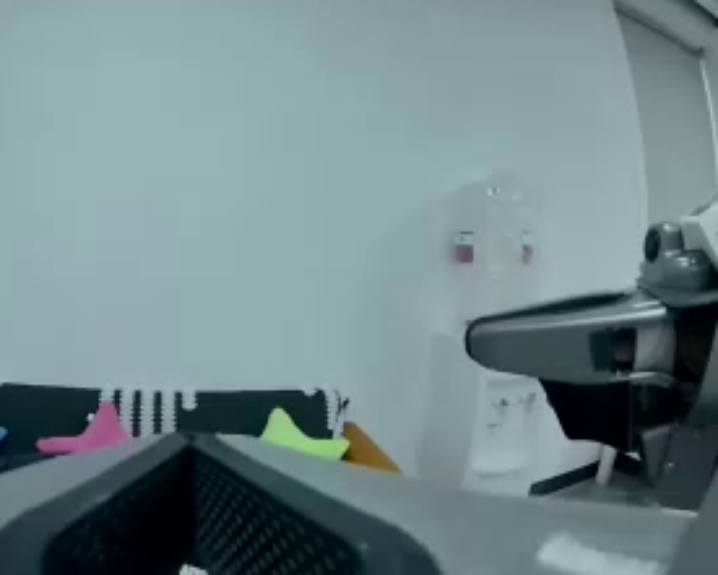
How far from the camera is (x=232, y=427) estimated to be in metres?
1.142

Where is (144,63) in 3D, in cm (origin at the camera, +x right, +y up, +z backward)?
(-62.1, 71.6, -98.1)

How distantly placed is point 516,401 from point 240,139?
3.941ft

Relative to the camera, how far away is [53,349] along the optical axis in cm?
95.4

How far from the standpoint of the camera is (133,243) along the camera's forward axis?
40.67 inches

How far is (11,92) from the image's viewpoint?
79.4 cm

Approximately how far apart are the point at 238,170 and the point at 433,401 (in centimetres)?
106.1

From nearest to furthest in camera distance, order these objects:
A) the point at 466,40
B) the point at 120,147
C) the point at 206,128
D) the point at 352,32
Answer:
the point at 120,147 → the point at 206,128 → the point at 352,32 → the point at 466,40

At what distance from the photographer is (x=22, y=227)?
86.9 cm

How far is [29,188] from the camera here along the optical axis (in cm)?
86.6

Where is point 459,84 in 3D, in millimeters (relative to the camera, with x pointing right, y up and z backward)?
(423, 746, -1479)

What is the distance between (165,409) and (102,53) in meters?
1.171

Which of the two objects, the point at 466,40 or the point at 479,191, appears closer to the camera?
the point at 479,191

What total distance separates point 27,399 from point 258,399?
0.739m

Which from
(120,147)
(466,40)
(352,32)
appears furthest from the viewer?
(466,40)

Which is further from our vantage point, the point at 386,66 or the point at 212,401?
the point at 386,66

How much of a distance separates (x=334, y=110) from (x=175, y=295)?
2.640 ft

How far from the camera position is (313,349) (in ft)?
4.328

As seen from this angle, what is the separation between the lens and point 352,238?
1.335m

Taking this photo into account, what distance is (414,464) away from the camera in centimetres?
155.3

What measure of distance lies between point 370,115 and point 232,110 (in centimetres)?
47.7

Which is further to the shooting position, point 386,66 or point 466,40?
point 466,40

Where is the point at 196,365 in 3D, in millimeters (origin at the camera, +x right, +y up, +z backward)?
(-489, -258, -1158)
